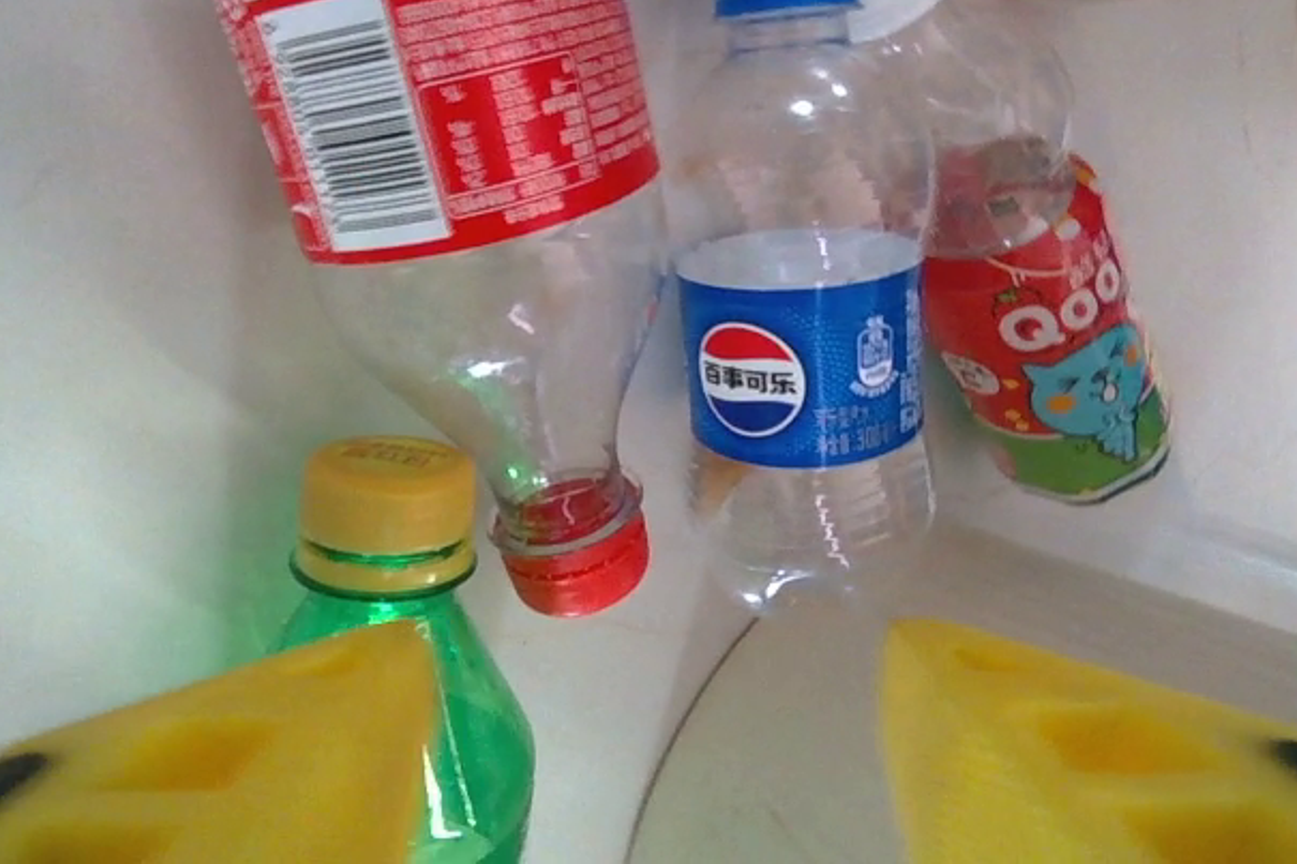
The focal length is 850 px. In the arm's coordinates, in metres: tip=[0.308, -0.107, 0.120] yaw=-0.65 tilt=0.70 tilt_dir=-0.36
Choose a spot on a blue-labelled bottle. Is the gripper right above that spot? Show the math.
Blue-labelled bottle: pixel (800, 371)
Spot straight below the gripper: (398, 472)
Offset right in the image ≈ 0.081 m
Offset up in the image ≈ 0.006 m
Image right, in the arm's axes = (cos(yaw), sin(yaw)) = (cos(-0.65), sin(-0.65)) = (0.796, -0.605)
Image up, in the arm's axes = (-sin(yaw), cos(yaw)) = (0.605, 0.796)
Move = offset right × image right + offset up × image up = 0.081 × (0.796, -0.605) + 0.006 × (0.605, 0.796) = (0.068, -0.044) m
New position = tip + move = (0.308, -0.107) + (0.068, -0.044) = (0.376, -0.151) m
Distance to move = √(0.068² + (-0.044)²) = 0.081 m
Lined up (within 0.02 m)? 0.081 ≥ 0.02, so no
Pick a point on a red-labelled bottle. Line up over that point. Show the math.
Red-labelled bottle: pixel (446, 71)
Spot straight below the gripper: (398, 472)
Offset right in the image ≈ 0.001 m
Offset up in the image ≈ 0.065 m
Image right, in the arm's axes = (cos(yaw), sin(yaw)) = (cos(-0.65), sin(-0.65)) = (0.796, -0.605)
Image up, in the arm's axes = (-sin(yaw), cos(yaw)) = (0.605, 0.796)
Move = offset right × image right + offset up × image up = 0.001 × (0.796, -0.605) + 0.065 × (0.605, 0.796) = (0.040, 0.051) m
New position = tip + move = (0.308, -0.107) + (0.040, 0.051) = (0.348, -0.056) m
Distance to move = √(0.040² + 0.051²) = 0.065 m
Lined up before the move (within 0.02 m)? 0.065 ≥ 0.02, so no
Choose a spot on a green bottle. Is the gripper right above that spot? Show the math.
Green bottle: pixel (468, 736)
Spot straight below the gripper: (398, 472)
Offset right in the image ≈ 0.002 m
Offset up in the image ≈ -0.047 m
Image right, in the arm's axes = (cos(yaw), sin(yaw)) = (cos(-0.65), sin(-0.65)) = (0.796, -0.605)
Image up, in the arm's axes = (-sin(yaw), cos(yaw)) = (0.605, 0.796)
Move = offset right × image right + offset up × image up = 0.002 × (0.796, -0.605) + (-0.047) × (0.605, 0.796) = (-0.027, -0.039) m
New position = tip + move = (0.308, -0.107) + (-0.027, -0.039) = (0.281, -0.146) m
Distance to move = √((-0.027)² + (-0.039)²) = 0.047 m
Lined up (within 0.02 m)? 0.047 ≥ 0.02, so no
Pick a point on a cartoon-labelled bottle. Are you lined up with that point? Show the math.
Cartoon-labelled bottle: pixel (1036, 350)
Spot straight below the gripper: (398, 472)
Offset right in the image ≈ 0.182 m
Offset up in the image ≈ -0.008 m (as if seen from straight overhead; perspective puts the point's pixel above the landing spot)
Image right, in the arm's axes = (cos(yaw), sin(yaw)) = (cos(-0.65), sin(-0.65)) = (0.796, -0.605)
Image up, in the arm's axes = (-sin(yaw), cos(yaw)) = (0.605, 0.796)
Move = offset right × image right + offset up × image up = 0.182 × (0.796, -0.605) + (-0.008) × (0.605, 0.796) = (0.140, -0.116) m
New position = tip + move = (0.308, -0.107) + (0.140, -0.116) = (0.448, -0.223) m
Distance to move = √(0.140² + (-0.116)²) = 0.182 m
Lined up (within 0.02 m)? 0.182 ≥ 0.02, so no
